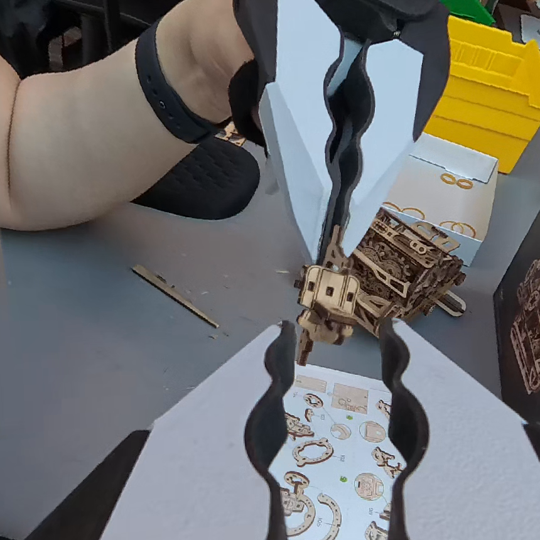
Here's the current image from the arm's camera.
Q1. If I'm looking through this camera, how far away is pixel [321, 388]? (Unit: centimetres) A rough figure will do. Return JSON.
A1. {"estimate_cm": 38}

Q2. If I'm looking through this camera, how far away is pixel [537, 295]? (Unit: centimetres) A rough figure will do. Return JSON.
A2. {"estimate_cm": 37}

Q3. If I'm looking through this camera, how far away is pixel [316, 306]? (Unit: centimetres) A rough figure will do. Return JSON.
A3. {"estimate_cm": 17}

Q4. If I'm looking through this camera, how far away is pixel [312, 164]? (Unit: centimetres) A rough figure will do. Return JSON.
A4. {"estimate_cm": 19}

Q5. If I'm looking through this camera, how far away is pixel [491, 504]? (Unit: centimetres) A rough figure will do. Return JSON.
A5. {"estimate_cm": 7}

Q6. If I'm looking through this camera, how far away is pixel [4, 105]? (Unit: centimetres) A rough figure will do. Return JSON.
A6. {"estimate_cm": 41}

